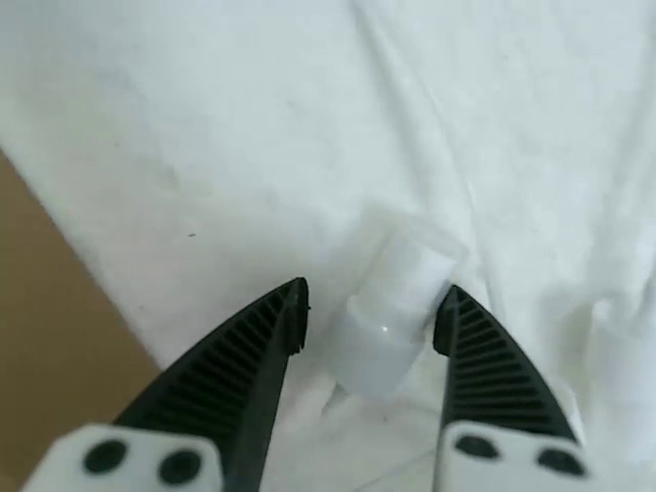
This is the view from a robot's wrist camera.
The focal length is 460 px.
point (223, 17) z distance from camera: 129 mm
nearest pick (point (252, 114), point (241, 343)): point (241, 343)
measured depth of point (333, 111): 134 mm
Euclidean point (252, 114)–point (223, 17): 26 mm
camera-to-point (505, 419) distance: 88 mm
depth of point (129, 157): 143 mm
